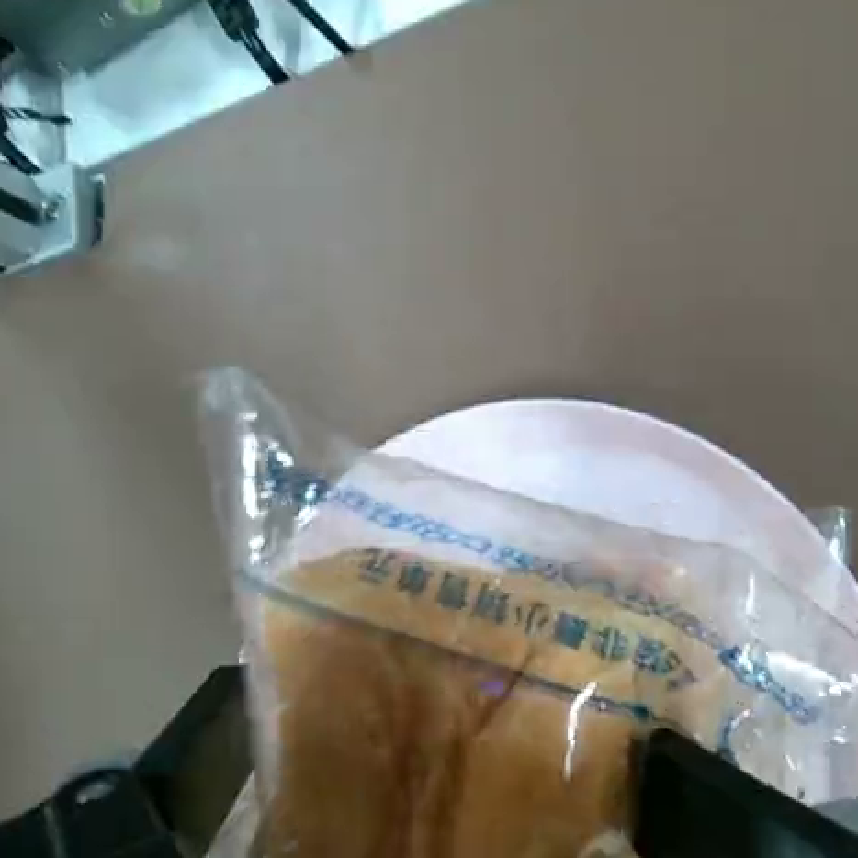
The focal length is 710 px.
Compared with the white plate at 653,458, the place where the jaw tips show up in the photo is lower.
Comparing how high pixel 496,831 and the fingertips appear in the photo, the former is lower.
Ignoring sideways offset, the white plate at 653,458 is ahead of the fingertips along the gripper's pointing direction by 4.3cm.
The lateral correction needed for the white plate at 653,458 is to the right.
